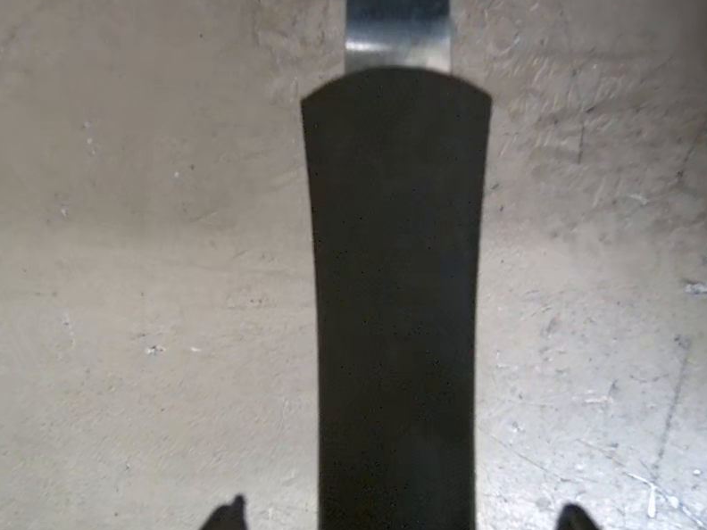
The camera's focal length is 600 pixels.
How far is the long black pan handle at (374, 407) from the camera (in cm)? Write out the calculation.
True span: about 2.8 cm
Edges: (318, 407), (475, 407)
Span in pixels = 475 - 318 = 157 px
Distance = focal length * true span / span in pixels = 600 * 2.8 / 157 = 10.7 cm
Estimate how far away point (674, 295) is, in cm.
19.8
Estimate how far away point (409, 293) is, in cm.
10.5
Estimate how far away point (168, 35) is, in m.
0.201
